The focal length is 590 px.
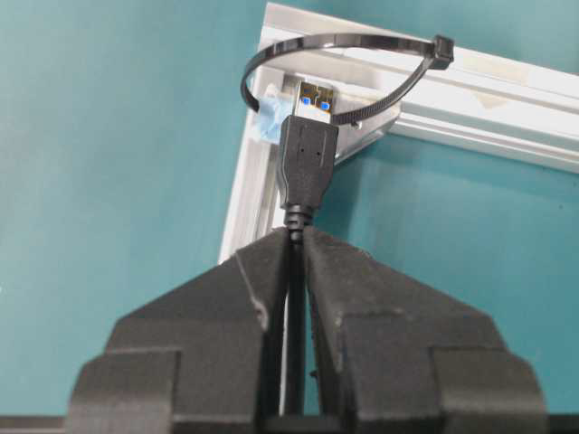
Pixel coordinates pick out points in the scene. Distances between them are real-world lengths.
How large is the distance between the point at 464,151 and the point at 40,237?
16.2 cm

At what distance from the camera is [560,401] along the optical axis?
0.685ft

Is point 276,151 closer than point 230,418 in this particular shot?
No

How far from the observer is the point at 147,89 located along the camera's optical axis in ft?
0.740

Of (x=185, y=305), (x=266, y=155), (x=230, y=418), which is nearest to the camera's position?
(x=230, y=418)

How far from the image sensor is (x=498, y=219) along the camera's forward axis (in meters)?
0.227

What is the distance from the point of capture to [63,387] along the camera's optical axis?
0.188 m

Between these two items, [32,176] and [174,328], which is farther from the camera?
[32,176]

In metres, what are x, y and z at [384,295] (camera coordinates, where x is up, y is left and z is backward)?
(-0.011, -0.016, -0.094)

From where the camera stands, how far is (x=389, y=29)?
0.819ft

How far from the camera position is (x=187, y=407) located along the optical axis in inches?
2.64

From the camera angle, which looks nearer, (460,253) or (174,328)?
(174,328)

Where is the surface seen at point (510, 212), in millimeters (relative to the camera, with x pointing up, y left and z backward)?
(5, -87, -229)

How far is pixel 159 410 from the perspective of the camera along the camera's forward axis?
0.067m

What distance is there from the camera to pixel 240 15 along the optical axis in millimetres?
242

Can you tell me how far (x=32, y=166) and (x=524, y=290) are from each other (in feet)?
0.610

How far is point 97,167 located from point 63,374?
0.073 metres

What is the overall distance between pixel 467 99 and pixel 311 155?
0.077 meters

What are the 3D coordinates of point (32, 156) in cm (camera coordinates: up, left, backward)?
(2.5, 9.1, -21.1)

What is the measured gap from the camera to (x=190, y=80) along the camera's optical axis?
0.229 m

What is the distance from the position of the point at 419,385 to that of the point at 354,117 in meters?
0.124

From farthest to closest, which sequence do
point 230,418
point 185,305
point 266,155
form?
1. point 266,155
2. point 185,305
3. point 230,418

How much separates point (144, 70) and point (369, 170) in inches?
3.76
